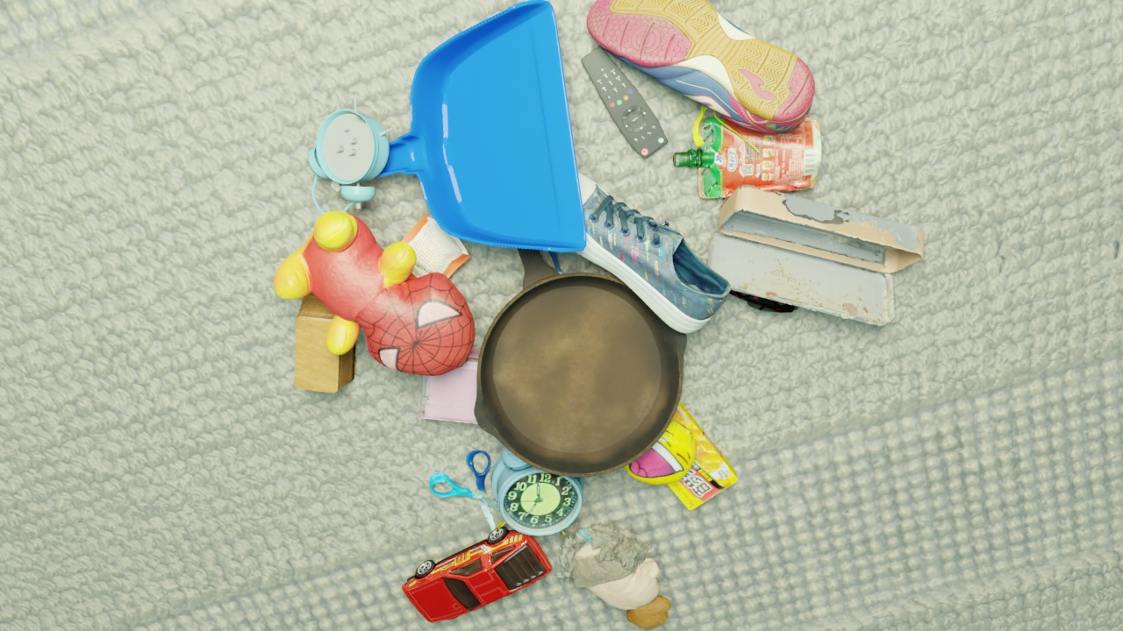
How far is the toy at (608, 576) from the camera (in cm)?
103.1
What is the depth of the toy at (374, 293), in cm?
85.5
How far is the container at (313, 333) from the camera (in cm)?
92.2
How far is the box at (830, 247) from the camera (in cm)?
87.4
